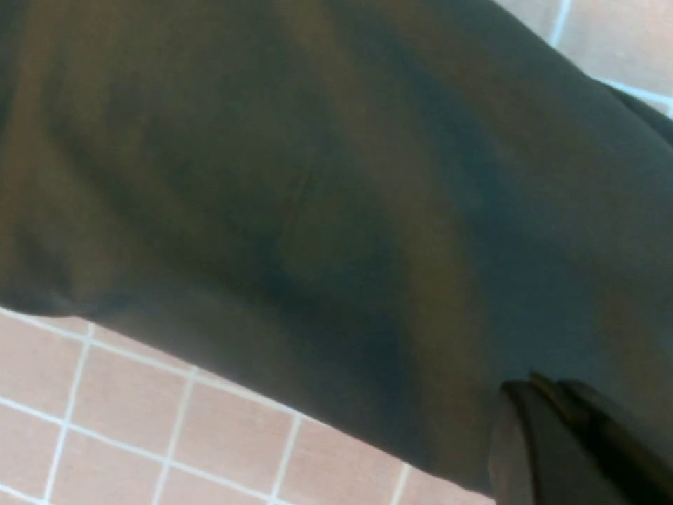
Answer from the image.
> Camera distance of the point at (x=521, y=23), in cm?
23.0 cm
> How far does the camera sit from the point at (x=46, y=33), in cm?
25.1 cm
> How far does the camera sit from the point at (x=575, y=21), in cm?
24.1 cm
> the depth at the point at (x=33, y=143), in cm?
25.2 cm
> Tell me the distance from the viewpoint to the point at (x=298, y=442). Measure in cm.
25.9 cm
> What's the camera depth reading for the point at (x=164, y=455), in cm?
26.4 cm
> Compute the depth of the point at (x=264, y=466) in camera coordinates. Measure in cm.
26.1 cm
